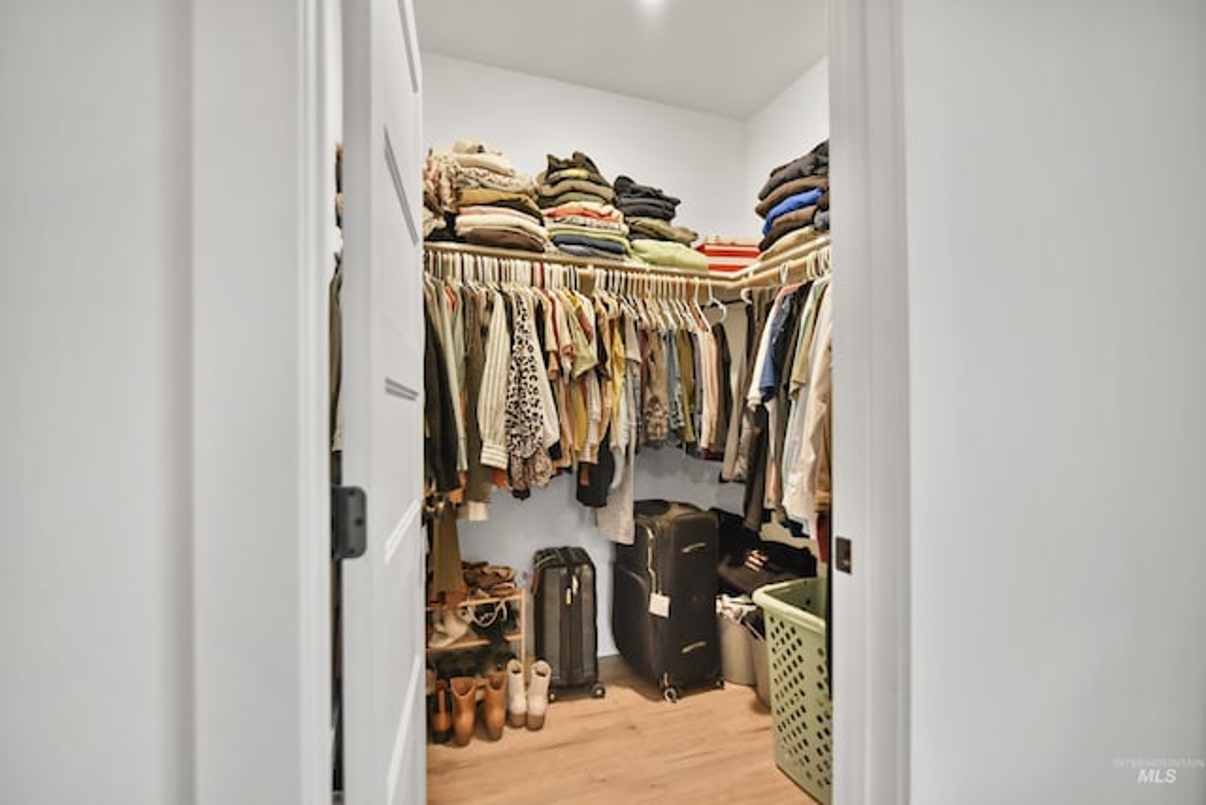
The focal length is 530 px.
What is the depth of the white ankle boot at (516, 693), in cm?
208.3
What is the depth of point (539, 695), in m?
2.06
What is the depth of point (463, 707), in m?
1.95
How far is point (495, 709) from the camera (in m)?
1.99
